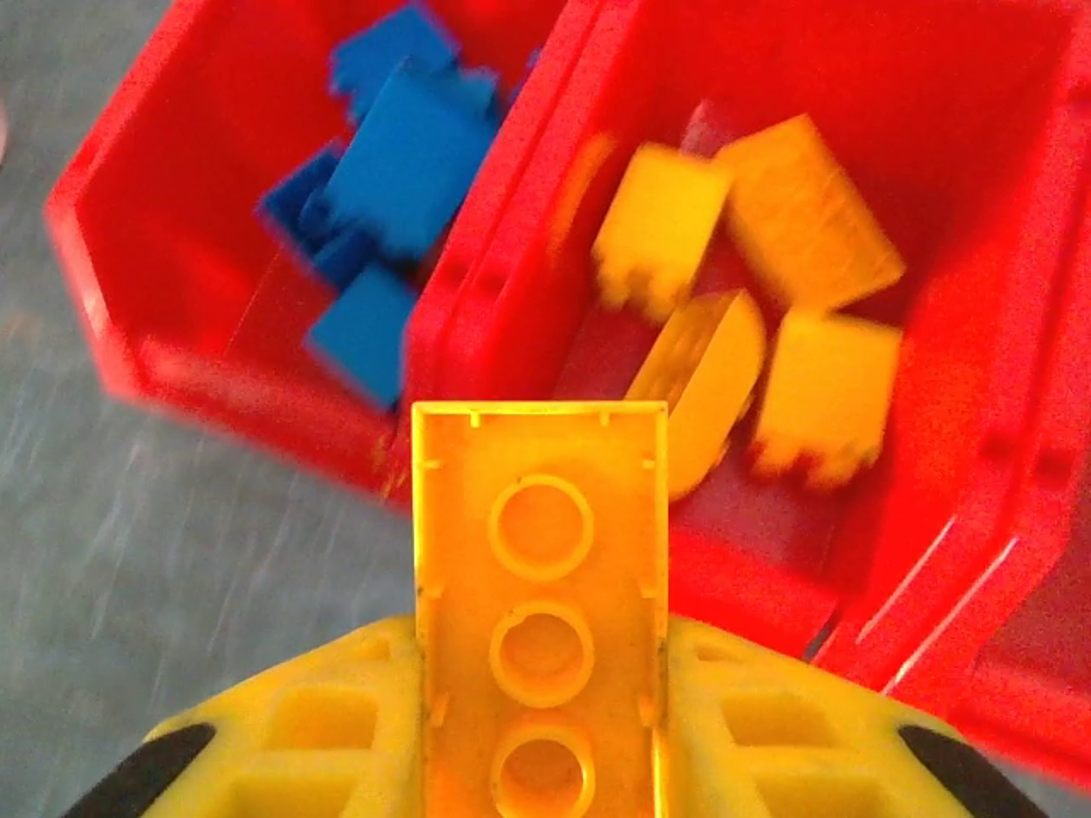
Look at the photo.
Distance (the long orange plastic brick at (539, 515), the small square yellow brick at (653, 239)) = 13.8 cm
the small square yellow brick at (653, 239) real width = 3.2 cm
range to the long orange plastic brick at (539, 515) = 8.2 cm
